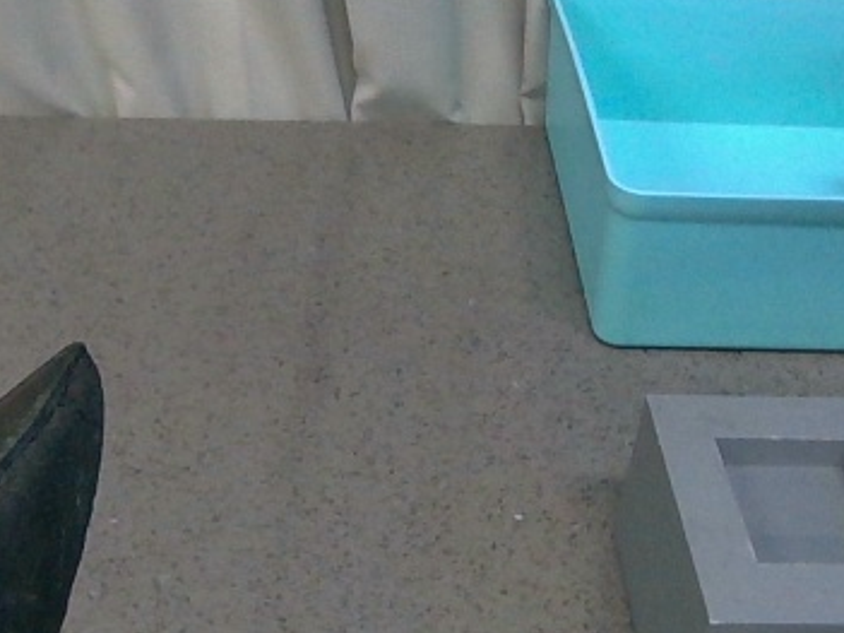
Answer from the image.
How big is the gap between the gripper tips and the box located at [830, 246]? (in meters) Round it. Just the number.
0.38
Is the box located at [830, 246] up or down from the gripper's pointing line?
down
